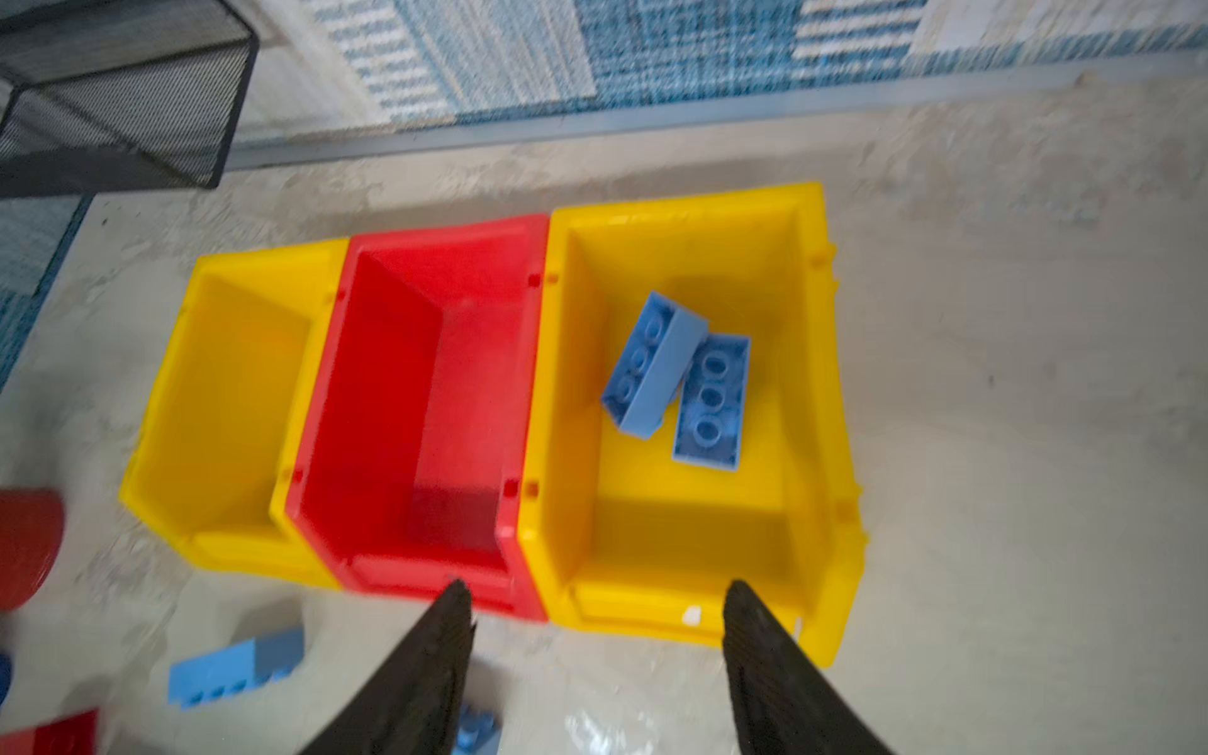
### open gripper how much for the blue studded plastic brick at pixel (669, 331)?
approximately 3.3 centimetres

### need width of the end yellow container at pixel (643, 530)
approximately 12.0 centimetres

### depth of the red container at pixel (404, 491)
approximately 26.4 centimetres

